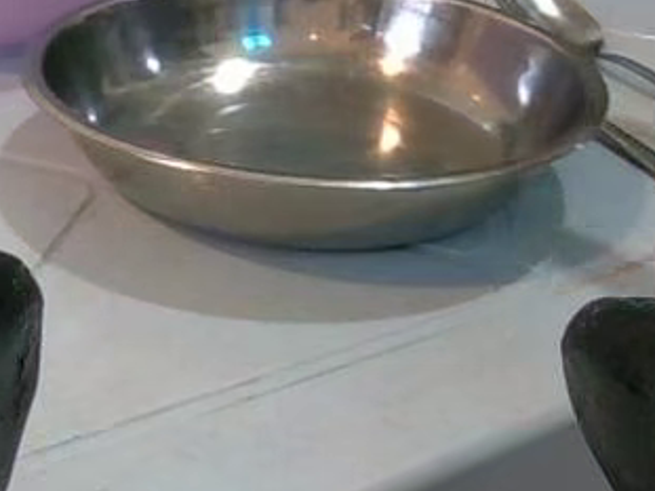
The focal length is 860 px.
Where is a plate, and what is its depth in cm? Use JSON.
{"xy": [312, 106], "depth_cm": 26.7}
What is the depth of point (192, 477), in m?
0.150
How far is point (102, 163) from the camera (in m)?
0.213
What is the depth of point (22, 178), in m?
0.237
